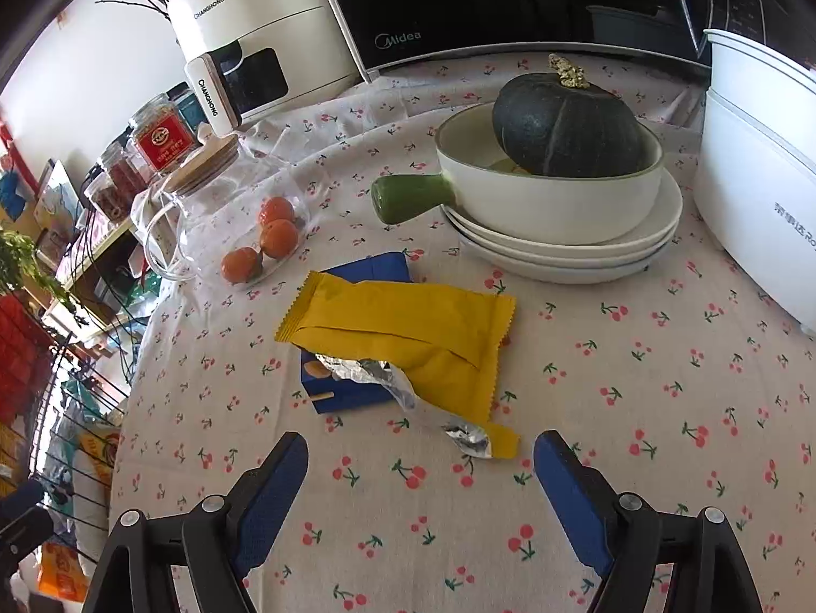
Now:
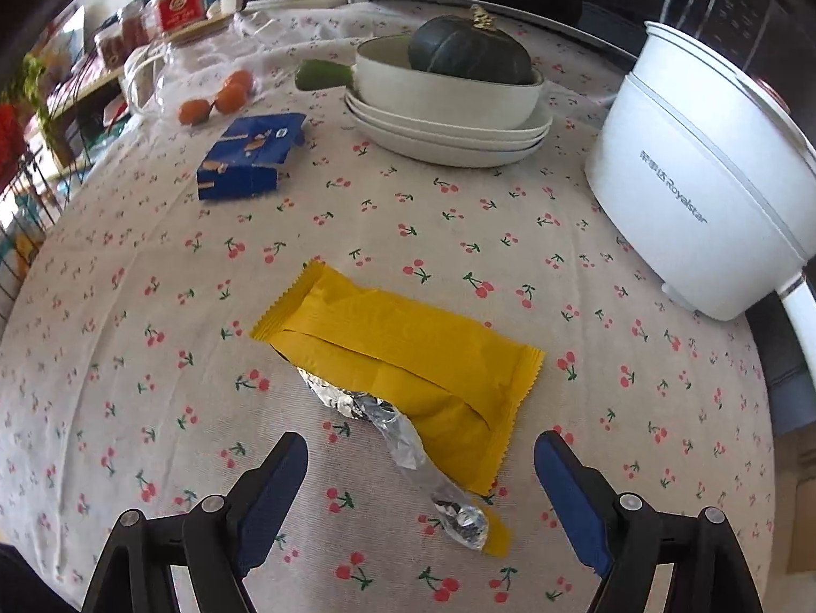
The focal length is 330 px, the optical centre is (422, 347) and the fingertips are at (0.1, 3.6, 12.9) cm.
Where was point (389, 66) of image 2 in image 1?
[497, 173]
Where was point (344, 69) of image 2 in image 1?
[436, 182]
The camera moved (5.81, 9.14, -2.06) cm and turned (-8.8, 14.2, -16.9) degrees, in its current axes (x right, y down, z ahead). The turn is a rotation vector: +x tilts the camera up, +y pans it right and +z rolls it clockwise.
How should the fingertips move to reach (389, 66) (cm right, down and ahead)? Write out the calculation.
In image 1: (497, 173)
Lens distortion: too large to triangulate
Depth ≈ 15.6 cm
Right of the camera ≈ -2.2 cm
Down from the camera ≈ -18.3 cm
Offset = (right, down, depth) - fingertips = (-2.2, -18.3, 15.6) - (0.1, 3.6, 12.9) = (-2.3, -21.9, 2.7) cm
Between the fingers? no
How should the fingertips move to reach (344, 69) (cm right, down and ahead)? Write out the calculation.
In image 1: (436, 182)
Lens distortion: too large to triangulate
Depth ≈ 17.9 cm
Right of the camera ≈ -5.9 cm
Down from the camera ≈ -21.1 cm
Offset = (right, down, depth) - fingertips = (-5.9, -21.1, 17.9) - (0.1, 3.6, 12.9) = (-6.0, -24.7, 5.0) cm
Between the fingers? no
